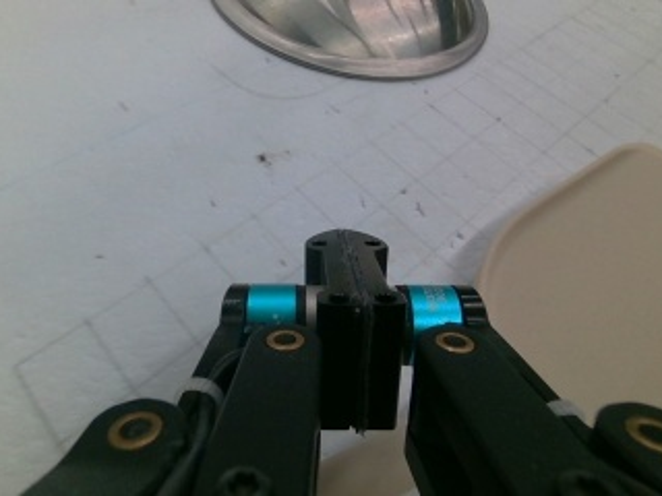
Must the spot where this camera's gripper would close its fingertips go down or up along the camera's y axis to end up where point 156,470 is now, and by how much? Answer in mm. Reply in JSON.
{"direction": "down", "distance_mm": 17}

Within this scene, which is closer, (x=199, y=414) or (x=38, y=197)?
(x=199, y=414)

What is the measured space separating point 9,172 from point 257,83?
3.86 inches

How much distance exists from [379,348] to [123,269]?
0.290 ft

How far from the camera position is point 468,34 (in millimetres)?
231

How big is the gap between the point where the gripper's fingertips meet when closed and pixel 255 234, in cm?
4.2

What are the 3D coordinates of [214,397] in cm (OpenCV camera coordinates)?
(-1.7, 2.1, 6.3)

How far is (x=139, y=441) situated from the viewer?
0.167 feet

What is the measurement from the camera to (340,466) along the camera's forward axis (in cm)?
11.2

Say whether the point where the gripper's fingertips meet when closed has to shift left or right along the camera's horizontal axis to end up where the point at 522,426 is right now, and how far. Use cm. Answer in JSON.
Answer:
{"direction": "right", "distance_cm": 2.1}

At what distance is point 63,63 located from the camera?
0.171 meters

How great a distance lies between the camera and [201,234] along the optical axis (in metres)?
0.141

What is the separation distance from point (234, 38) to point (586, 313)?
0.583ft

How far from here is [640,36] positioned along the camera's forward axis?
0.873 feet

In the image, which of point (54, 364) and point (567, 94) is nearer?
point (54, 364)

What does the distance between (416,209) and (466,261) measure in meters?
0.025

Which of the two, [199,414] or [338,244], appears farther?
[338,244]

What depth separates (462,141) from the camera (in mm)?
188

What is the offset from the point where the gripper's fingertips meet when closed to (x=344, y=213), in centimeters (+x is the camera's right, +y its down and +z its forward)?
(0.3, -1.9, 4.3)

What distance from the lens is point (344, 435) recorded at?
0.107m

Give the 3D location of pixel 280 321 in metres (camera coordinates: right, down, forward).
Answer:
(-0.009, 0.013, 0.079)

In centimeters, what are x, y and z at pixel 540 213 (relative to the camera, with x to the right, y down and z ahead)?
(7.8, -1.3, 17.4)

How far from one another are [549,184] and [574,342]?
2.65 inches

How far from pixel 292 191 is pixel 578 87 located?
160 millimetres

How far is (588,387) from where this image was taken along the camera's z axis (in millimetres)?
138

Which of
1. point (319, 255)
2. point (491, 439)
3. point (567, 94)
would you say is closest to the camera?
point (491, 439)

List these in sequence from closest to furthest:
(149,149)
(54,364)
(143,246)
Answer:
(54,364) → (143,246) → (149,149)
